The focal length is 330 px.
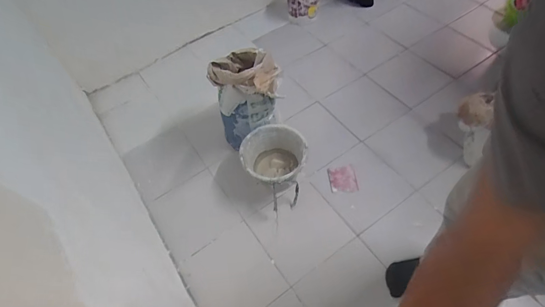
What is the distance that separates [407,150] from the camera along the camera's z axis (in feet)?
4.54

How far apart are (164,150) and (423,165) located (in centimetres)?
104.1

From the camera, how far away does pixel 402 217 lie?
120.1 centimetres

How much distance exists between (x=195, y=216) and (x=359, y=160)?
2.236ft

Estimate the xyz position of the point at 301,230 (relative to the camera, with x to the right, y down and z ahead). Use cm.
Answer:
(10.3, 27.7, 119.1)

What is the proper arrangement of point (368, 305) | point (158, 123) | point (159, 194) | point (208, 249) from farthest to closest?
1. point (158, 123)
2. point (159, 194)
3. point (208, 249)
4. point (368, 305)

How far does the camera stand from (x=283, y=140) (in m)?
1.27

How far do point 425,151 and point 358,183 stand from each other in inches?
13.00

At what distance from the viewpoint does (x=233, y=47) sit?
2.08m

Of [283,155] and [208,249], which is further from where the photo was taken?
[283,155]

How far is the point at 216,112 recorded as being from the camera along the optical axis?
1.38m

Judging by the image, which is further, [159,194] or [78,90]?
[78,90]

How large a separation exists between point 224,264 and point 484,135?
40.21 inches

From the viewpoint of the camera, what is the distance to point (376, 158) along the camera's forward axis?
1.35m

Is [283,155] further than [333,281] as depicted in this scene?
Yes

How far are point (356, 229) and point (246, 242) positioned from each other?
39.3 cm

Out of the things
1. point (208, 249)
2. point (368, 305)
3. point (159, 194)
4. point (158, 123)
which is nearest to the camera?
point (368, 305)

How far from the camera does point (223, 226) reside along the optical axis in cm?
121.2

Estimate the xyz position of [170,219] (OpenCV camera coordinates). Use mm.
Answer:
(-382, 246, 1241)

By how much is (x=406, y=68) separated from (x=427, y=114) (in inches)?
16.94

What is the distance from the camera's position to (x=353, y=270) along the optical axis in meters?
1.10

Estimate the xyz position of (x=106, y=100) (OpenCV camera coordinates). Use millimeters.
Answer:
(-755, -243, 1515)

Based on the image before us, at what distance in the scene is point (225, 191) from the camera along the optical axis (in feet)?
4.30
